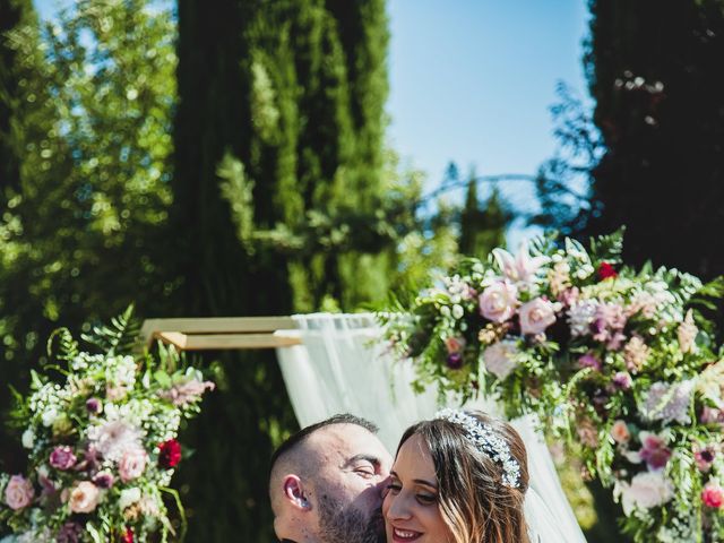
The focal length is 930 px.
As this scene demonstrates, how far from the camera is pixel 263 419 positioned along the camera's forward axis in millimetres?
6434

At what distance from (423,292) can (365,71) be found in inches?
158

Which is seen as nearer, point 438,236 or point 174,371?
point 174,371

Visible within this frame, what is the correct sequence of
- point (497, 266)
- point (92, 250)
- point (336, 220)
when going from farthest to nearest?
point (92, 250)
point (336, 220)
point (497, 266)

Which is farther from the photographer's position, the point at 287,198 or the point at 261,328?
the point at 287,198

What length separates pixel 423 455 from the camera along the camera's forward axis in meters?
2.79

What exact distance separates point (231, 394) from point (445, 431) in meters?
3.81

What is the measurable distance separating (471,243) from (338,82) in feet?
5.32

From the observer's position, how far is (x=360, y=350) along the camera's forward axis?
4.08 m

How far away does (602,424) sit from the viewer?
11.7 ft

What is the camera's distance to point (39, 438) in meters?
3.76

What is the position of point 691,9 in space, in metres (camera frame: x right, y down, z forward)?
(1.67, -1.33, 4.70)

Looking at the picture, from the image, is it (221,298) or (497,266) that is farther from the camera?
(221,298)

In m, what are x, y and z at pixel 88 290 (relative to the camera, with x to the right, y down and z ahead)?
(-2.27, 0.16, 7.69)

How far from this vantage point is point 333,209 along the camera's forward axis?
6.51 meters

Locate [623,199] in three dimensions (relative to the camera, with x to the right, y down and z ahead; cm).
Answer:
(136, -37, 480)

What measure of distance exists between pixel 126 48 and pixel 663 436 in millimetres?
6953

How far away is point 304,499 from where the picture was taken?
3256 mm

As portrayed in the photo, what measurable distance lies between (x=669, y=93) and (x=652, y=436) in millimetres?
2004

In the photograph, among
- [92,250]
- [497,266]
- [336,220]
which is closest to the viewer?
[497,266]

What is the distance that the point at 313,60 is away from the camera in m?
7.16

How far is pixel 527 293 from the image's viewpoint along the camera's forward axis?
361 centimetres

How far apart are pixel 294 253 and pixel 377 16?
87.7 inches
